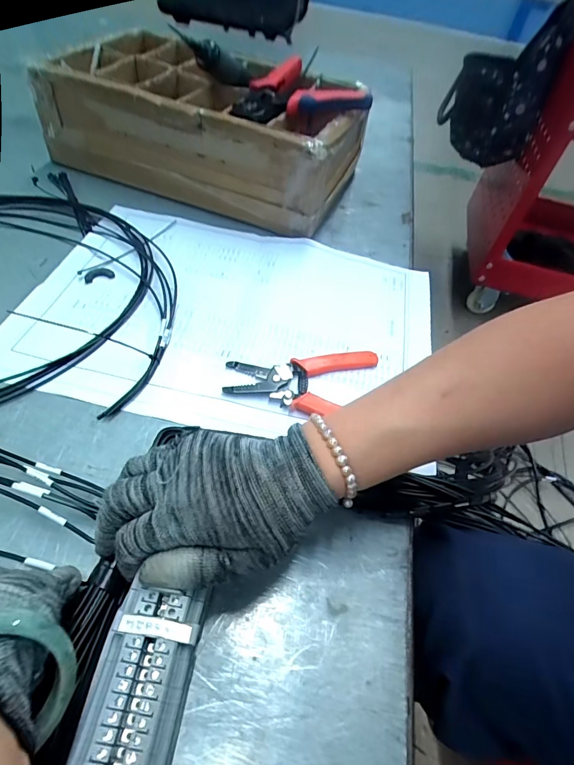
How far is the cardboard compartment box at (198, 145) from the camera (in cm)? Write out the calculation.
Endpoints: (27, 70), (354, 175)
Physical size ~ 50.0 cm
Size in the image = sqrt((354 - 27)**2 + (175 - 70)**2) = 343 px
Focal length ~ 420 px
Distance = focal length * physical size / size in the image = 420 * 50.0 / 343 = 61.2 cm
